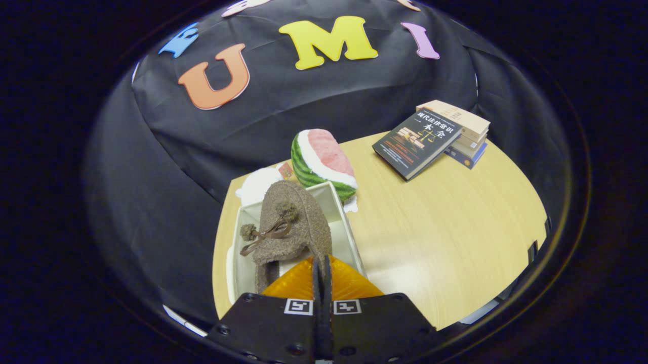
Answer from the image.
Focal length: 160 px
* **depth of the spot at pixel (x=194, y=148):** 23.0in.
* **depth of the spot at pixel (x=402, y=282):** 9.6in.
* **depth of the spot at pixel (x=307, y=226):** 5.7in.
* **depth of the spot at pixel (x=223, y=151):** 25.5in.
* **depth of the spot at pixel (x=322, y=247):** 5.5in.
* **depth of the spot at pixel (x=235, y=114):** 21.4in.
